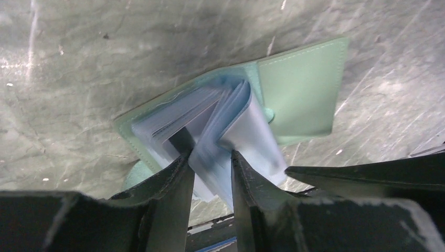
Determine how far the end effector tips are from the green card holder at (301,94). Reply in plain English. 4.0 inches away.
